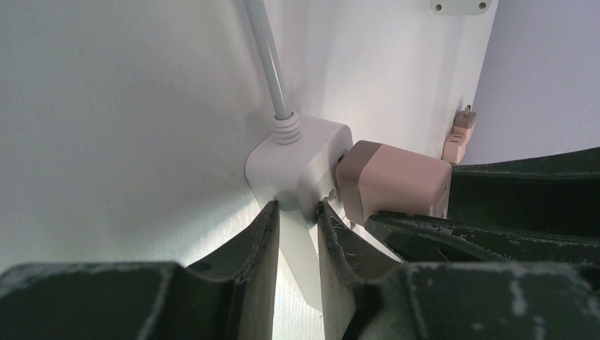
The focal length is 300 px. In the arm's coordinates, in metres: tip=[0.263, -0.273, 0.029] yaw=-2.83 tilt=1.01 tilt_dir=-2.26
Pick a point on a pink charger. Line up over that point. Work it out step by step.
Pink charger: at (393, 184)
Spot straight below the gripper: (298, 207)
Gap right in the picture ≈ 0.009 m
Gap up in the picture ≈ 0.021 m
Picture right, in the arm's axes = (cos(yaw), sin(yaw)) = (cos(-2.83), sin(-2.83)) = (-0.952, -0.307)
Picture up, in the arm's axes = (-sin(yaw), cos(yaw)) = (0.307, -0.952)
Move = gap right * picture right + gap up * picture up = 0.009 * (-0.952, -0.307) + 0.021 * (0.307, -0.952) = (-0.002, -0.023) m
New position = tip + move = (0.263, -0.273) + (-0.002, -0.023) = (0.261, -0.296) m
Distance to move = sqrt((-0.002)^2 + (-0.023)^2) = 0.023 m
Lined up before the move (within 0.02 m)? 0.023 >= 0.02, so no
